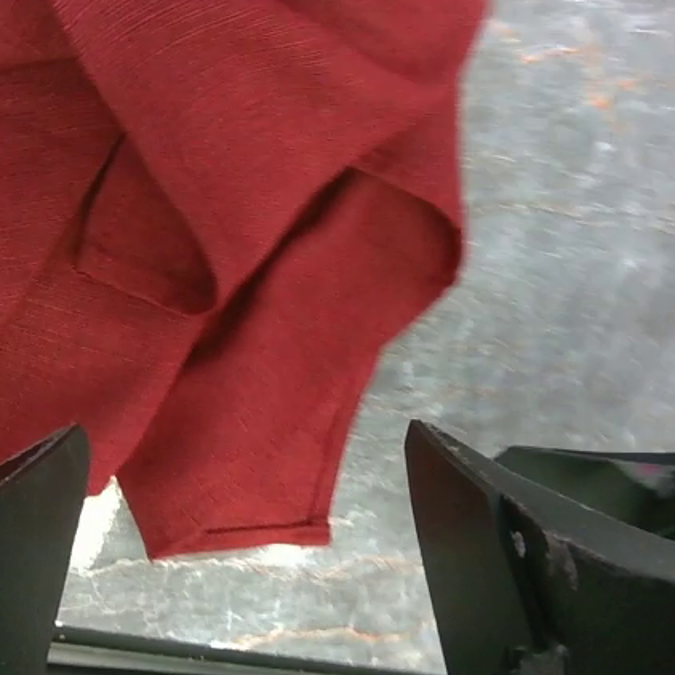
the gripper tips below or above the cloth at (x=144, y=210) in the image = below
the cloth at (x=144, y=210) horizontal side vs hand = left
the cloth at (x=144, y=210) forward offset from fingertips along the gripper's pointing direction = 8 centimeters
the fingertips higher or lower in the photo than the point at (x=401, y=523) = higher
